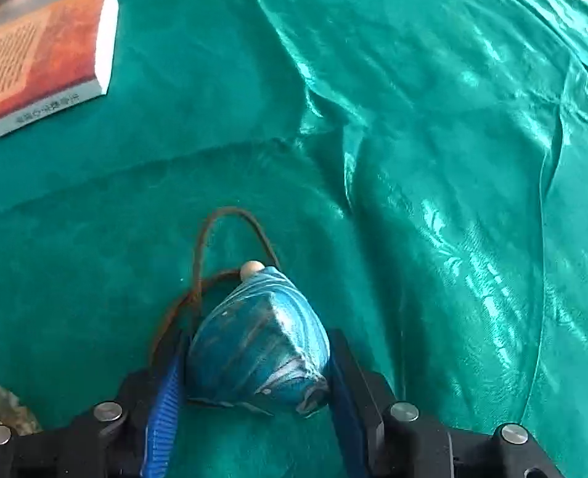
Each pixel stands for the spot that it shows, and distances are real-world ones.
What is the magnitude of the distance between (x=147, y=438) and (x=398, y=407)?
5.5cm

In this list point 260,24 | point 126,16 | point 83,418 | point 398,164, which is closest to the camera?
point 83,418

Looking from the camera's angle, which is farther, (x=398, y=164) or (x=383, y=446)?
(x=398, y=164)

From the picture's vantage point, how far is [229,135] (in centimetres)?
16.4

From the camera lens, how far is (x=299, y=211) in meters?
0.144

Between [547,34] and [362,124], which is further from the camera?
[547,34]

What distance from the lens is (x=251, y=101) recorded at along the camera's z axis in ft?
0.573

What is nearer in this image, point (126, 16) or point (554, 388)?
point (554, 388)

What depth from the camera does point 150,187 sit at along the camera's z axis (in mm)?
151

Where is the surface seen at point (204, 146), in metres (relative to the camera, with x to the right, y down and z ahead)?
(-0.039, -0.041, 0.161)

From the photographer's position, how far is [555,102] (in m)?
0.180

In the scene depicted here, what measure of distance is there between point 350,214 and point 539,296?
0.083 meters

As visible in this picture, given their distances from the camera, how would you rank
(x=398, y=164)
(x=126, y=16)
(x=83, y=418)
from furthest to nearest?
(x=126, y=16)
(x=398, y=164)
(x=83, y=418)

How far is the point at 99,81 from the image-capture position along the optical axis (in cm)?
17.8

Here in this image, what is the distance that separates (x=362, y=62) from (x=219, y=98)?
0.263 feet

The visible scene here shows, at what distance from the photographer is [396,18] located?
0.217 m

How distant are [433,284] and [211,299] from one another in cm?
7.8

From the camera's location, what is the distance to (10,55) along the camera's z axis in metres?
0.195

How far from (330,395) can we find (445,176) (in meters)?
0.103

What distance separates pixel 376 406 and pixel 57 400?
110mm

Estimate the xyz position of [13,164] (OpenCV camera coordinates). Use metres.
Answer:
(-0.152, -0.042, 0.165)

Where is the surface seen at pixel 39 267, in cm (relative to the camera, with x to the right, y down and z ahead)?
(-10.6, 1.2, 13.4)

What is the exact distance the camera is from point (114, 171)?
0.157 meters
